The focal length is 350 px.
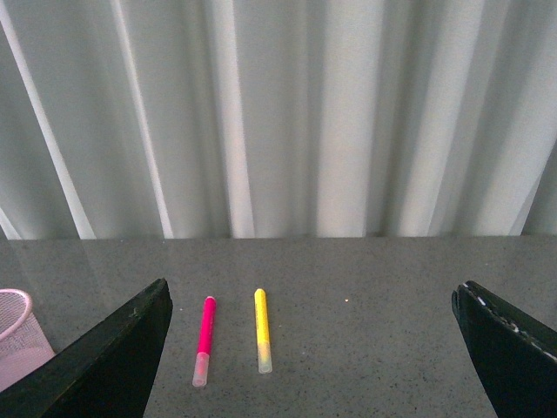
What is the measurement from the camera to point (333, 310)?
488mm

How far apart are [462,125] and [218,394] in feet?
1.727

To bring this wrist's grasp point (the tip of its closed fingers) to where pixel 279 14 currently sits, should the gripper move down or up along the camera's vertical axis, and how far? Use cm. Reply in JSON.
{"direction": "up", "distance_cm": 30.0}

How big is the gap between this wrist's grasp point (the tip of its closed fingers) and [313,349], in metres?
0.363

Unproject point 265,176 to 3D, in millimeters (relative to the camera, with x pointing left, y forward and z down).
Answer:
(24, 598, -63)

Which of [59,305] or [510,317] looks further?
[59,305]

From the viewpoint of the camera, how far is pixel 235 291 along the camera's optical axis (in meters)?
0.528

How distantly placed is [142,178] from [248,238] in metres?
0.225

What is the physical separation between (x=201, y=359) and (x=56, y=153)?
411 millimetres

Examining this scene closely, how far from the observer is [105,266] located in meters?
0.588

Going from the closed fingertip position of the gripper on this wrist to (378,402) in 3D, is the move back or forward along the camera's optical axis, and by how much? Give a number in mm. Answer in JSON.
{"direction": "forward", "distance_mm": 269}

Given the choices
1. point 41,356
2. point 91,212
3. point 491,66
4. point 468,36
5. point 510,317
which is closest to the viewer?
point 510,317

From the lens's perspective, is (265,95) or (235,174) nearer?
(265,95)

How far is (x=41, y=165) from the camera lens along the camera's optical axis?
2.112ft

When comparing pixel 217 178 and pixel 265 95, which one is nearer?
pixel 265 95

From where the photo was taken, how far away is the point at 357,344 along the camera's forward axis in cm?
43.6

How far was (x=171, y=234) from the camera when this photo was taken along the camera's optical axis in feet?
2.169

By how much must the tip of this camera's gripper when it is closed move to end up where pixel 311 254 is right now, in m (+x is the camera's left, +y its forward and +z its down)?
(-0.048, 0.503, 0.049)

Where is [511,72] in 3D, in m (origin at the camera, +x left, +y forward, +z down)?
(-0.363, 0.537, -0.220)

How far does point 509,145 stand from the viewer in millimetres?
568

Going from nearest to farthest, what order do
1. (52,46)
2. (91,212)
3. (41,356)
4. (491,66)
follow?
(41,356), (52,46), (491,66), (91,212)

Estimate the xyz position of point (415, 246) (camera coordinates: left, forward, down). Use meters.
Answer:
(-0.245, 0.619, 0.060)

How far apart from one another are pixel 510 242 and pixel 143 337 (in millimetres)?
708

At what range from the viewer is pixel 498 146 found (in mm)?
584

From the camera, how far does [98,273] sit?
1.879 feet

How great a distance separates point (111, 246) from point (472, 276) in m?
0.623

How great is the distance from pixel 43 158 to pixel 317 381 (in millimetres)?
616
